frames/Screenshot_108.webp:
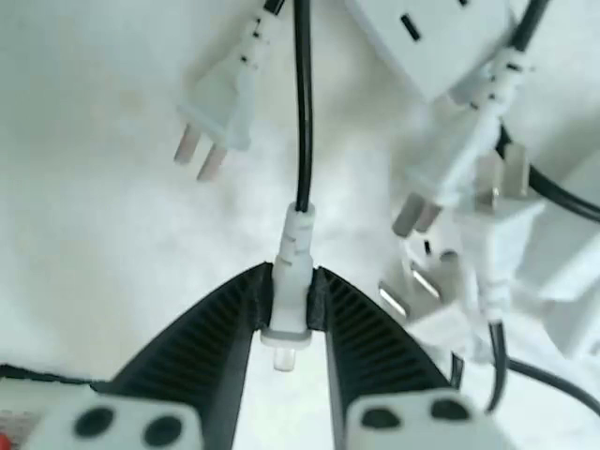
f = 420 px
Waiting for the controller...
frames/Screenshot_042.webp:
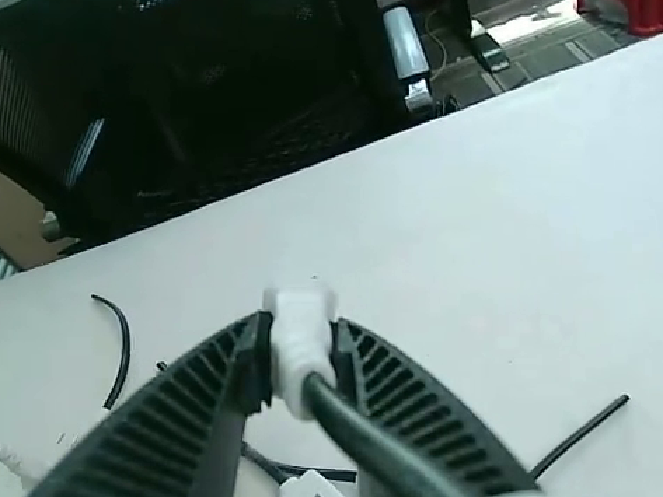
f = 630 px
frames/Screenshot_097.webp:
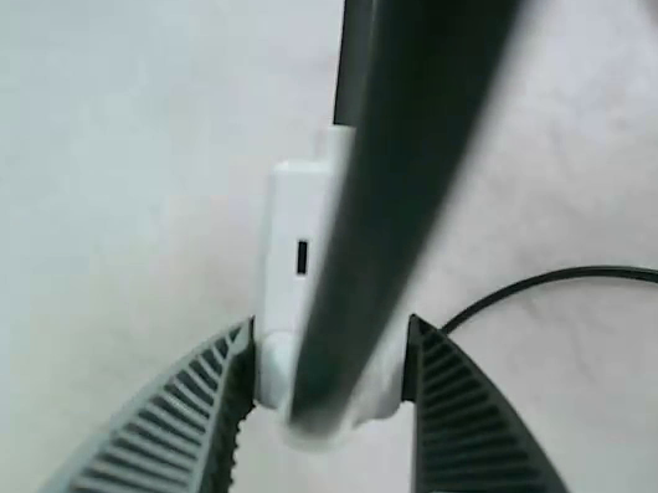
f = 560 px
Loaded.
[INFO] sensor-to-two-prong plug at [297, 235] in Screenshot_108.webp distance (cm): 12.2
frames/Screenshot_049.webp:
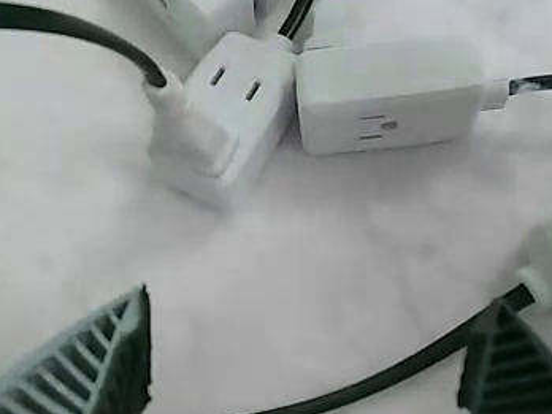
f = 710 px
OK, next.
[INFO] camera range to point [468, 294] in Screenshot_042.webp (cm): 34.7
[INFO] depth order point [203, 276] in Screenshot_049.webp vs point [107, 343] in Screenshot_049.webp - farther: point [203, 276] in Screenshot_049.webp
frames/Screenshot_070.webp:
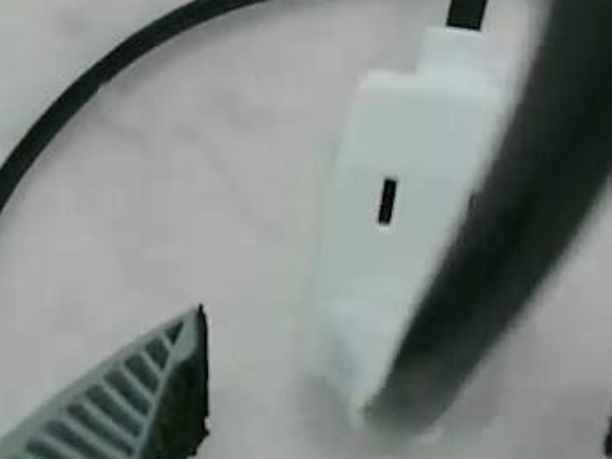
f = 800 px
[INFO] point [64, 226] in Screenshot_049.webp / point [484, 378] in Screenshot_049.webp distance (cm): 14.4
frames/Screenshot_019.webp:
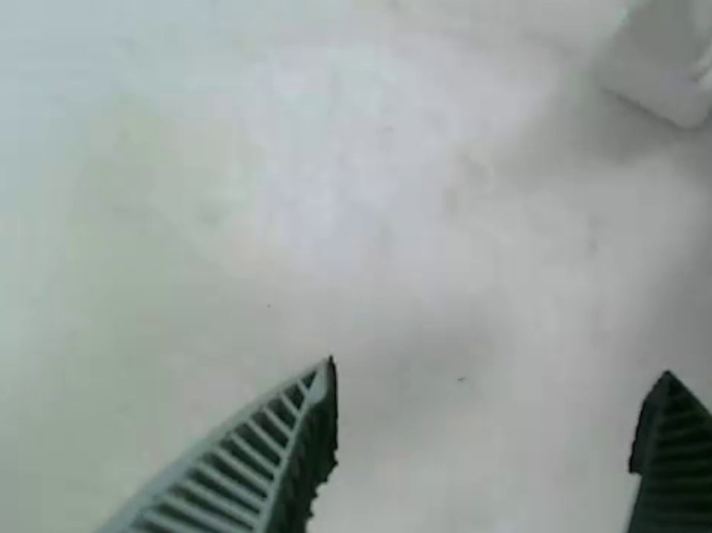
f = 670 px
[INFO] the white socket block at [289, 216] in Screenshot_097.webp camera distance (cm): 11.6
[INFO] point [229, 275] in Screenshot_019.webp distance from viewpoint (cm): 19.7
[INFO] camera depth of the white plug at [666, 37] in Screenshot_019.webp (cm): 15.6
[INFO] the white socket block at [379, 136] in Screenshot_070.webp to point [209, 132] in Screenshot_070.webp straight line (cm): 3.5
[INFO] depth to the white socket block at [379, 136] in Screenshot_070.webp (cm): 11.5
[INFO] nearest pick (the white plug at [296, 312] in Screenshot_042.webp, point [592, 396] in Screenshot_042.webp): white plug at [296, 312] in Screenshot_042.webp
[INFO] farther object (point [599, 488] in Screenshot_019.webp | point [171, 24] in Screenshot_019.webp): point [171, 24] in Screenshot_019.webp
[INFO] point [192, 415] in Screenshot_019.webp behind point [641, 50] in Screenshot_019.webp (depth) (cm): 2.8
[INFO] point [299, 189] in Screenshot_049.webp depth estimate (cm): 21.4
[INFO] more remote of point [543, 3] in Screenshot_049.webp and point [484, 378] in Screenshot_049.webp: point [543, 3] in Screenshot_049.webp
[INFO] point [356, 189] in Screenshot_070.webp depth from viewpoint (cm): 11.8
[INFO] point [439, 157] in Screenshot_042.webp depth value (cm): 43.9
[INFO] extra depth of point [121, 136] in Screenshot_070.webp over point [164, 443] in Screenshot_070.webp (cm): 3.8
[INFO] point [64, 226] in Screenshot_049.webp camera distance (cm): 21.5
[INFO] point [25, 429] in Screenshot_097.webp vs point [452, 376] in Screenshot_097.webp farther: point [25, 429] in Screenshot_097.webp
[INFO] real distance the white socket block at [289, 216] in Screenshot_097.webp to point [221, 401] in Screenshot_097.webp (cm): 3.9
